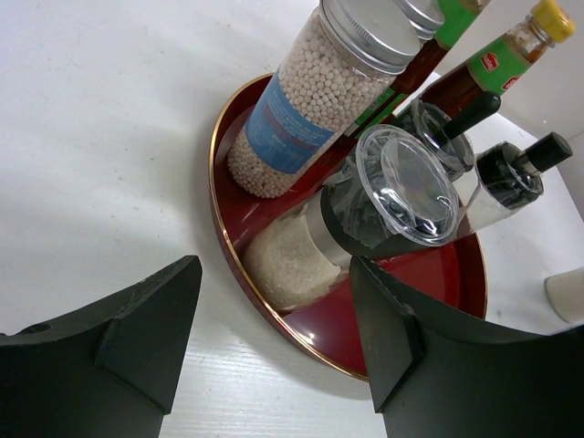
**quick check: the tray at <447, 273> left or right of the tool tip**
Right.

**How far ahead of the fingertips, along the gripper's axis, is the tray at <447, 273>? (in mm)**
Approx. 113 mm.

